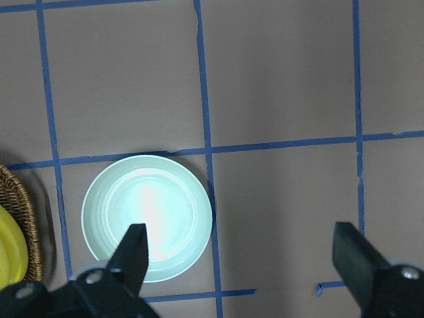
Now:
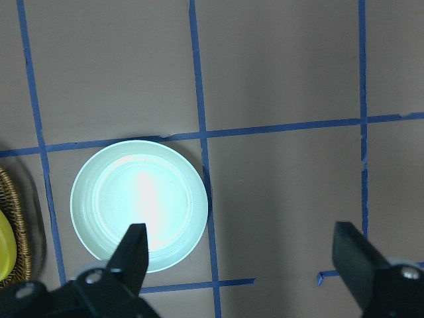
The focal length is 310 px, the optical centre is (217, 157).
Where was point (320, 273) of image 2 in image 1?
[319, 285]
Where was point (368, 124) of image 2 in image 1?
[363, 142]
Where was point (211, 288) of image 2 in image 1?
[214, 298]
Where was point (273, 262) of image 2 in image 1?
[274, 273]
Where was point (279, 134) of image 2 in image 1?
[279, 150]
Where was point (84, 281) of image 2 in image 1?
on the gripper
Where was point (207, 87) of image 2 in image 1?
[212, 106]
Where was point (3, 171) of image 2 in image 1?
[19, 183]
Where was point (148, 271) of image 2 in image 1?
[154, 281]
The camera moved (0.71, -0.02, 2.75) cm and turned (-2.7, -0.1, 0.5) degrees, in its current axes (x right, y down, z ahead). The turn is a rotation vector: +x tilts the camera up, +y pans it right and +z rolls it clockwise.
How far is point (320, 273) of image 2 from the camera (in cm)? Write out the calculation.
Same point in image 1: (319, 285)
Lens distortion: small
Corrected for the turn = (319, 285) rotated by (2.7, 0.1, -0.5) degrees = (319, 267)
Shift in y = 267 − 273 = -6 px, too small to triangulate
Depth by eye ≈ 49.1 cm
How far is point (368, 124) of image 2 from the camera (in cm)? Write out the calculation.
Same point in image 1: (363, 142)
Lens distortion: small
Corrected for the turn = (363, 142) rotated by (2.7, 0.1, -0.5) degrees = (364, 126)
Shift in x = 364 − 368 = -4 px, too small to triangulate
Depth by eye ≈ 46.1 cm
